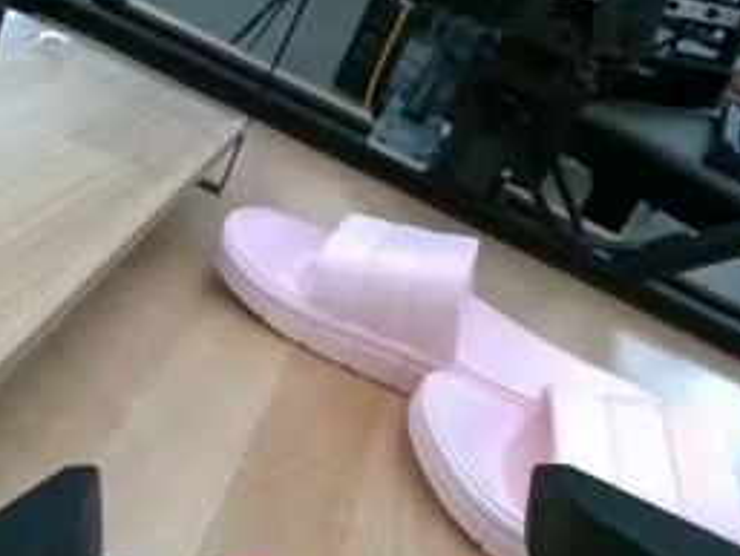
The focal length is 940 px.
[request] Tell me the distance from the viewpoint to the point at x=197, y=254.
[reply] 0.455 m
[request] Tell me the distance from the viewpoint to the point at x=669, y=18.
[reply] 0.554 m
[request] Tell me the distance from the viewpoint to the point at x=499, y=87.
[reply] 0.701 m
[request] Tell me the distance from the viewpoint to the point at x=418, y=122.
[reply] 0.753 m
